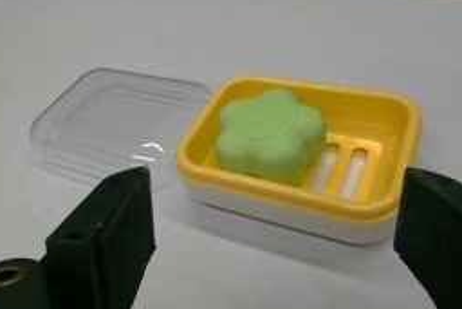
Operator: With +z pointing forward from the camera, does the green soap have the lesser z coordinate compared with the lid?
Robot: Yes.
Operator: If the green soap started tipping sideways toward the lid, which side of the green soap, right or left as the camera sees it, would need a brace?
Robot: Left.
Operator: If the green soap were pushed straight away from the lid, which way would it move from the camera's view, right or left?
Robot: Right.
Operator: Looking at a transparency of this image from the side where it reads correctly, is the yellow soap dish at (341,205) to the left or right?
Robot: Right.
